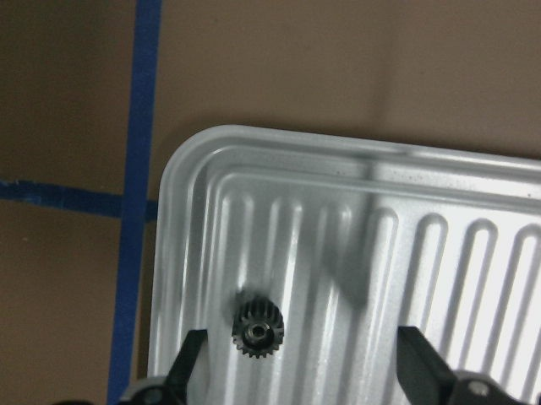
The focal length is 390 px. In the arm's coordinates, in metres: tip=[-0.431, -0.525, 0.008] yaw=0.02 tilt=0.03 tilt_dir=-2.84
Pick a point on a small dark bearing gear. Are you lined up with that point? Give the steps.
Small dark bearing gear: at (258, 322)
Where the gripper would land: (300, 330)
Offset right in the image ≈ -0.018 m
Offset up in the image ≈ 0.007 m
Image right, in the arm's axes = (cos(yaw), sin(yaw)) = (cos(0.02), sin(0.02)) = (1.000, 0.020)
Image up, in the arm's axes = (-sin(yaw), cos(yaw)) = (-0.020, 1.000)
Move = offset right × image right + offset up × image up = -0.018 × (1.000, 0.020) + 0.007 × (-0.020, 1.000) = (-0.018, 0.007) m
Goal = tip + move = (-0.431, -0.525) + (-0.018, 0.007) = (-0.449, -0.518) m
Distance to move = √((-0.018)² + 0.007²) = 0.019 m
Lined up (within 0.02 m)? 0.019 < 0.02, so yes
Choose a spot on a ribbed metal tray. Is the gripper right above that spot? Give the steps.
Ribbed metal tray: at (368, 236)
Where the gripper would land: (300, 330)
Offset right in the image ≈ 0.029 m
Offset up in the image ≈ 0.041 m
Image right, in the arm's axes = (cos(yaw), sin(yaw)) = (cos(0.02), sin(0.02)) = (1.000, 0.020)
Image up, in the arm's axes = (-sin(yaw), cos(yaw)) = (-0.020, 1.000)
Move = offset right × image right + offset up × image up = 0.029 × (1.000, 0.020) + 0.041 × (-0.020, 1.000) = (0.028, 0.042) m
Goal = tip + move = (-0.431, -0.525) + (0.028, 0.042) = (-0.403, -0.483) m
Distance to move = √(0.028² + 0.042²) = 0.050 m
Lined up (within 0.02 m)? 0.050 ≥ 0.02, so no
